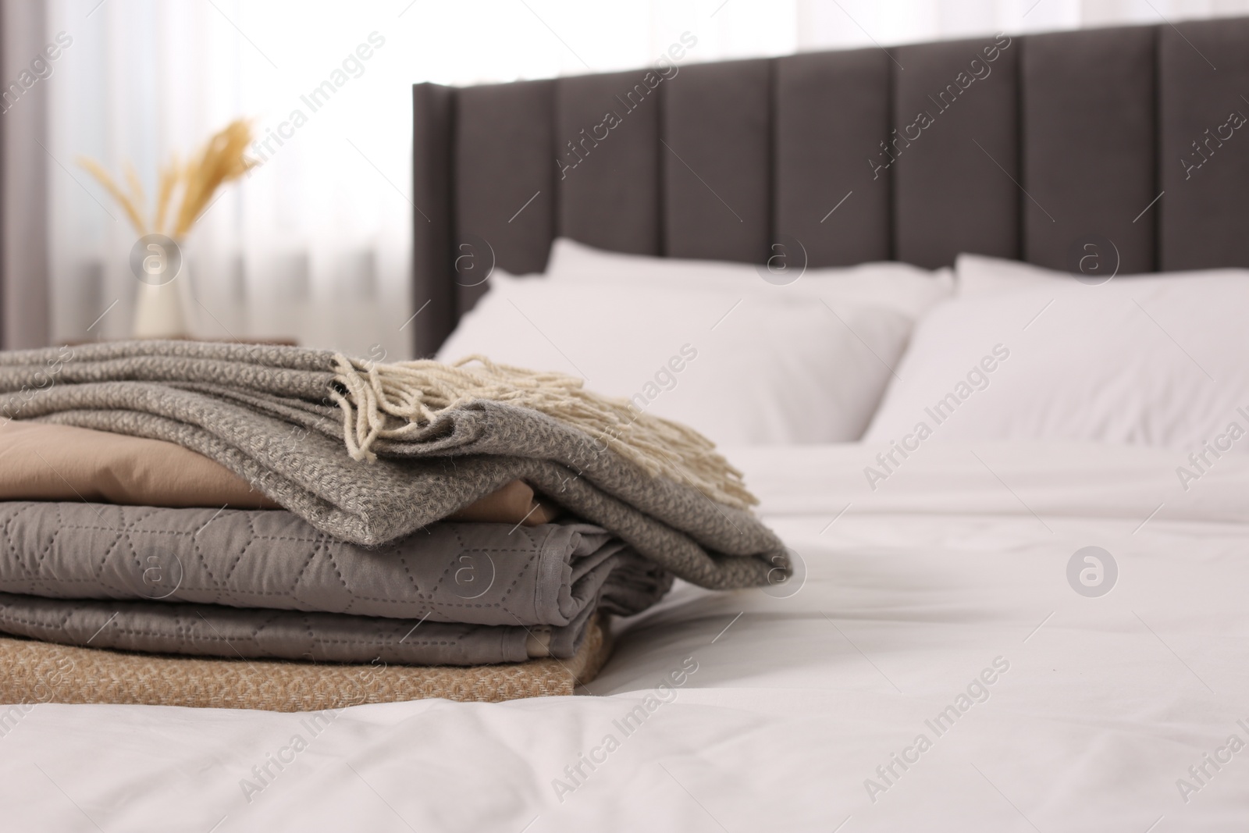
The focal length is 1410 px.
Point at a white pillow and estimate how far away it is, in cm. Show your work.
Position in the image: (697, 352)
Edges: (461, 322), (884, 379)
Span in pixels = sqrt((884 - 461)**2 + (379 - 322)**2) = 427 px
Actual span ~ 58.0 cm
Depth = focal length * actual span / span in pixels = 1410 * 58.0 / 427 = 191.5 cm
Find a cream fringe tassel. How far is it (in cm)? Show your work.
Position in the image: (526, 389)
Edges: (335, 377), (755, 497)
Span in pixels = sqrt((755 - 335)**2 + (497 - 377)**2) = 437 px
Actual span ~ 36.7 cm
Depth = focal length * actual span / span in pixels = 1410 * 36.7 / 437 = 118.4 cm
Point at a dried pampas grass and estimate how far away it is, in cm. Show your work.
Position in the image: (185, 176)
Edges: (122, 208), (250, 143)
Span in pixels = sqrt((250 - 122)**2 + (208 - 143)**2) = 144 px
Actual span ~ 24.7 cm
Depth = focal length * actual span / span in pixels = 1410 * 24.7 / 144 = 241.9 cm
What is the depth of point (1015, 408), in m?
1.722
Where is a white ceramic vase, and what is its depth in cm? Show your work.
Position in the image: (164, 307)
Edges: (147, 337), (185, 262)
Span in pixels = sqrt((185 - 147)**2 + (337 - 262)**2) = 84 px
Actual span ~ 14.5 cm
Depth = focal length * actual span / span in pixels = 1410 * 14.5 / 84 = 243.4 cm
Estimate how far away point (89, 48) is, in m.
2.665
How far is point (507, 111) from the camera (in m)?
2.375
